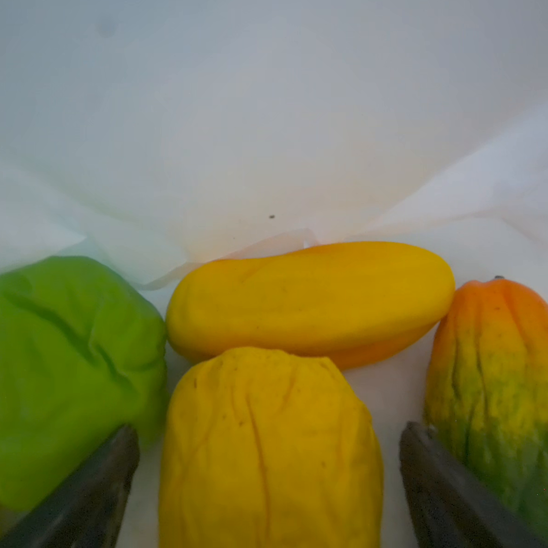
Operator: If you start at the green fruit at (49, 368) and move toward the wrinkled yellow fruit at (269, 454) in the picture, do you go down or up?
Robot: down
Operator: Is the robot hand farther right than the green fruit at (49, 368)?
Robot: Yes
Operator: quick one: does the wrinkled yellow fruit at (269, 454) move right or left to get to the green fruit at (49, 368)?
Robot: left
